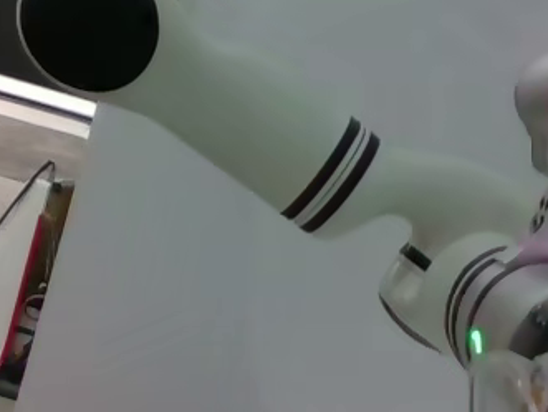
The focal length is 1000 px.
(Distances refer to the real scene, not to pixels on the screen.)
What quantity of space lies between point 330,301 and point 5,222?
158.8cm

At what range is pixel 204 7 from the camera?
749 millimetres

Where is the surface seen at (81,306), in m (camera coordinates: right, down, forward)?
(-0.148, 0.078, 0.789)

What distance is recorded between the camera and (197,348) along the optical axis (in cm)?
76.6

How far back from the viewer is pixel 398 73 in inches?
28.26

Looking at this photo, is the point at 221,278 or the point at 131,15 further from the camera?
the point at 221,278

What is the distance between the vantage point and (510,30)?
700 mm

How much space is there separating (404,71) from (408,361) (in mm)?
210

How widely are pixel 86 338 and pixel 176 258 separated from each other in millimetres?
97

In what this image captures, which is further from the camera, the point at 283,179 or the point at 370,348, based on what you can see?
the point at 370,348

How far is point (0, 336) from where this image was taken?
219.8cm

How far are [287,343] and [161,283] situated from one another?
107 mm

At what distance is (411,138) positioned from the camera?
2.353ft

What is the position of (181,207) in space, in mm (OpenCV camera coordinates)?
(-70, 1, 762)

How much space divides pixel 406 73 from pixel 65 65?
0.358 m

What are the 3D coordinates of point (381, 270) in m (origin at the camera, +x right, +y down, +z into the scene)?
(0.078, 0.047, 0.728)

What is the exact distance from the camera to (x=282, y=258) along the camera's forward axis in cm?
74.5

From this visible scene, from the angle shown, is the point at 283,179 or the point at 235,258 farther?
the point at 235,258

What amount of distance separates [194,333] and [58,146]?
523.9 centimetres

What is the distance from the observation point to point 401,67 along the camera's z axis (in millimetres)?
717

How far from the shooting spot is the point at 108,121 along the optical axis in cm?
77.2
